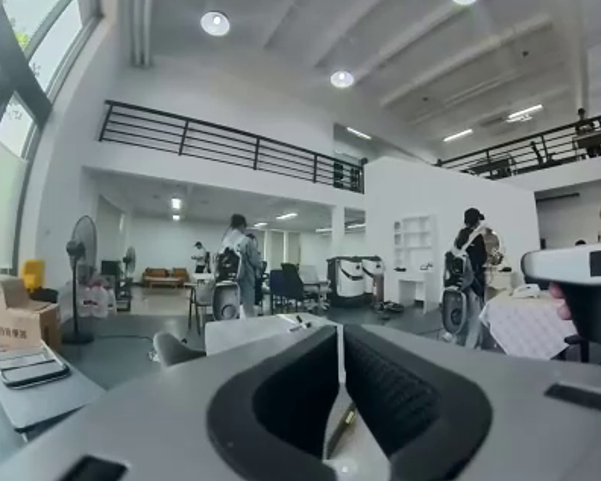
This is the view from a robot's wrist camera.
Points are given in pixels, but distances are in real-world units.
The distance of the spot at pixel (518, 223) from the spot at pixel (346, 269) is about 3.23 m.
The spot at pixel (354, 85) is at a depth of 5.43 m.
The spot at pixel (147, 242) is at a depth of 6.81 m.
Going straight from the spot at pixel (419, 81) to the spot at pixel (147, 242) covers 9.28 m.
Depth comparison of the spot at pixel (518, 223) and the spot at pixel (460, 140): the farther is the spot at pixel (460, 140).
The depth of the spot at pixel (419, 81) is 4.62 m.
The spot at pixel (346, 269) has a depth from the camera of 4.58 m.
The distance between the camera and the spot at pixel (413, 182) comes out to 4.33 m.
